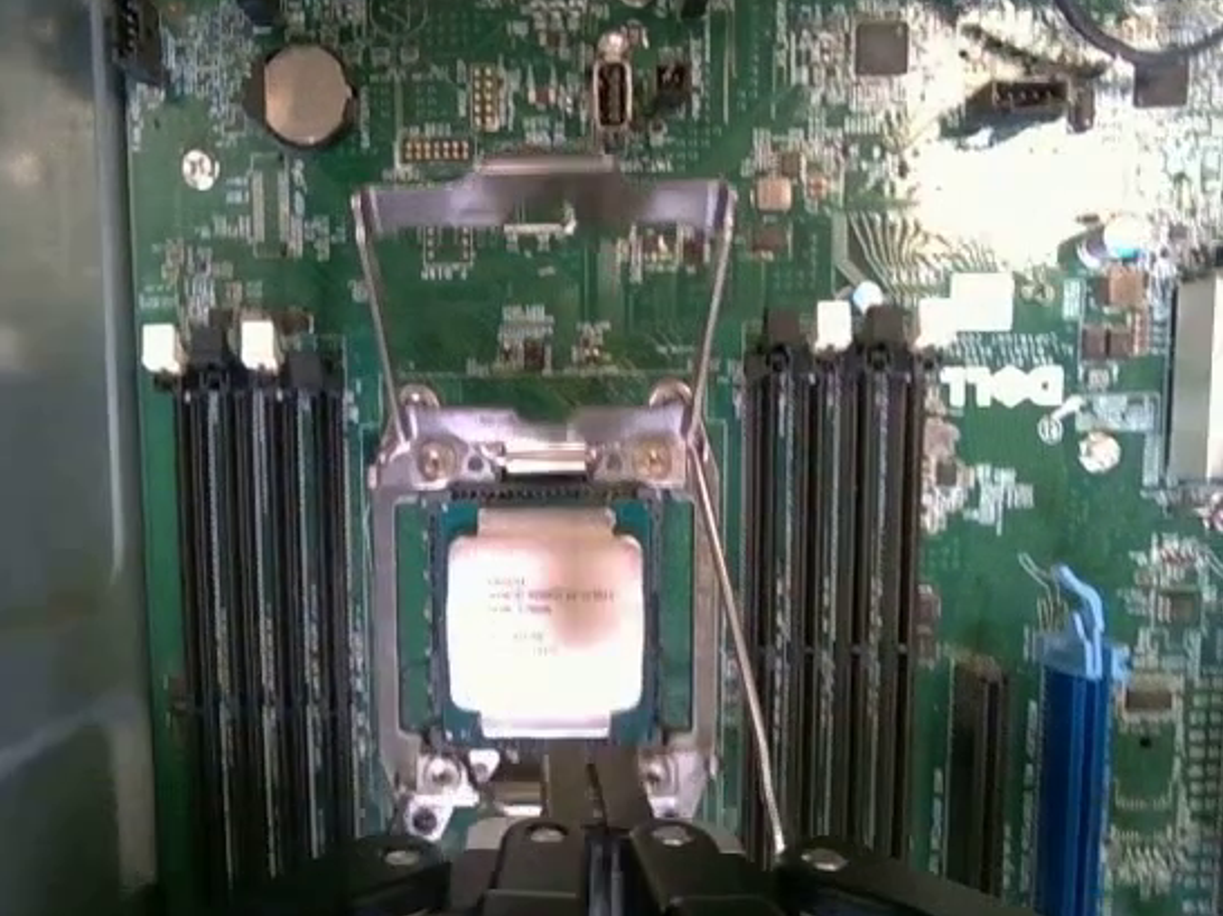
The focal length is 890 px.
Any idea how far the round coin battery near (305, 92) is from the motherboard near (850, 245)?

119 millimetres

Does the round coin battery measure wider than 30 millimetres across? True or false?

false

